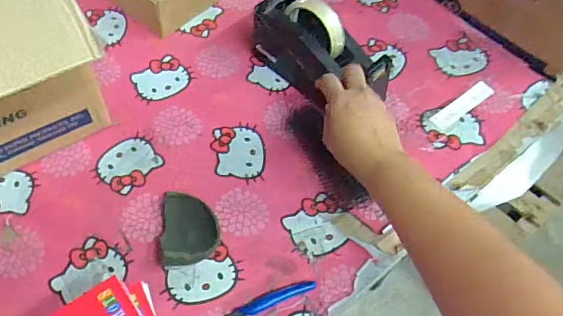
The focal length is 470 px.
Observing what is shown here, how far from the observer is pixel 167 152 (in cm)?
61.9

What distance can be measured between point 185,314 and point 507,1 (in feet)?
2.02

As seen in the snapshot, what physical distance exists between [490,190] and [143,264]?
85.8cm

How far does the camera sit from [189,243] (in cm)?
53.4

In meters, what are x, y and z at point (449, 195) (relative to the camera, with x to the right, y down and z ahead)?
(0.151, 0.034, 0.436)

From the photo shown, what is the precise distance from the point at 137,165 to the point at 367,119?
30.3 centimetres

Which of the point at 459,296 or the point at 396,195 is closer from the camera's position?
the point at 459,296

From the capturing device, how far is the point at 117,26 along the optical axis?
0.73m

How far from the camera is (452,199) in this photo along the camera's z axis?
43.0 cm

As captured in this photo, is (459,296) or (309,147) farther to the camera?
(309,147)

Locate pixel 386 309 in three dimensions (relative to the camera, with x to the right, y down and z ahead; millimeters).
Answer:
(272, 396, 1240)

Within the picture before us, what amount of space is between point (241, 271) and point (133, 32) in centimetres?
42.1

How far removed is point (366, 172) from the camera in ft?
1.54

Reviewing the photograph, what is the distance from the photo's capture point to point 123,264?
53.2cm

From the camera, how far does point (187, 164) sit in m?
0.61

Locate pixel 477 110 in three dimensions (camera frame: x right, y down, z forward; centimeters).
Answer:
(27.4, -6.7, 68.2)

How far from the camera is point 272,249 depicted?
558 millimetres

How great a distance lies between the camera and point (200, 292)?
524 millimetres

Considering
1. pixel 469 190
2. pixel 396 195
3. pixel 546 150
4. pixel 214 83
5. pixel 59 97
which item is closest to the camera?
pixel 396 195

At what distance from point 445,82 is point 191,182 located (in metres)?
0.40

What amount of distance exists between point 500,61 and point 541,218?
722mm

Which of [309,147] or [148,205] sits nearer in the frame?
[148,205]

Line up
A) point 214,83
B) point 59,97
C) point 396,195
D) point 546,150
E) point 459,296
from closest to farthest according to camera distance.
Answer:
1. point 459,296
2. point 396,195
3. point 59,97
4. point 214,83
5. point 546,150
